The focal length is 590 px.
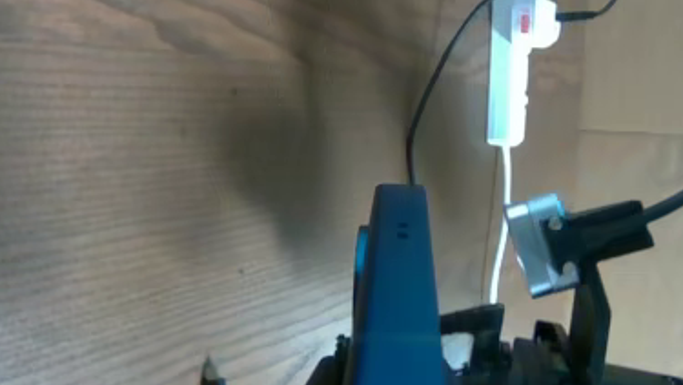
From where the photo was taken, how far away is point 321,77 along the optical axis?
14.37 inches

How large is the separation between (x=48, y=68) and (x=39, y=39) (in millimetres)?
11

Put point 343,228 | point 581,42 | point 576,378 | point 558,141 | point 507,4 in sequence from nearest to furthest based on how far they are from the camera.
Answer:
point 576,378 → point 343,228 → point 507,4 → point 558,141 → point 581,42

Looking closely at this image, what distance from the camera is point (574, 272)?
23.4cm

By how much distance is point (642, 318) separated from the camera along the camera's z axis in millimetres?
921

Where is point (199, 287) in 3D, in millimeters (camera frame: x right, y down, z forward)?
(-70, 47, 300)

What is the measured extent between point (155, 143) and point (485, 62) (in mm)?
407

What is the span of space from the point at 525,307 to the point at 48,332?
67.1 centimetres

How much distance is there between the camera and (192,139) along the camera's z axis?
0.287 metres

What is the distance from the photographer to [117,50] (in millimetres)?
249

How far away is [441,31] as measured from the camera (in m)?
0.499

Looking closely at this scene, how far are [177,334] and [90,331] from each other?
0.157ft

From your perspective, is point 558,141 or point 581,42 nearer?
point 558,141

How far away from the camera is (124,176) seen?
0.259 m

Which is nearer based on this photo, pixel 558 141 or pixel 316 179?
pixel 316 179

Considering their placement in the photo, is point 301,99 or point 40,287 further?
point 301,99

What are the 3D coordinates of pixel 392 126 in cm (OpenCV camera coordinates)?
(3.9, -5.0, 44.5)

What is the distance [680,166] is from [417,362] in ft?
3.104

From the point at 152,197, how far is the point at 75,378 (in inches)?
3.15

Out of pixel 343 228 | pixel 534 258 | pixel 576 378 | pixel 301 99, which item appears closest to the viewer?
pixel 576 378

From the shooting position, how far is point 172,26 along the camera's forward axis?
0.270 metres

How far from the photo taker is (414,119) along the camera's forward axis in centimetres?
47.1

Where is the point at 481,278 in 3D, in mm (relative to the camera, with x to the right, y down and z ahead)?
(154, 93, 638)
